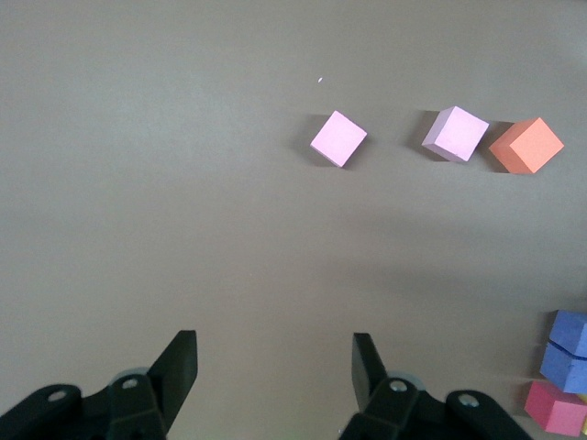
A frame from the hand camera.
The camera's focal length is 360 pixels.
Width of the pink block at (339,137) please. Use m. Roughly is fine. 0.06 m
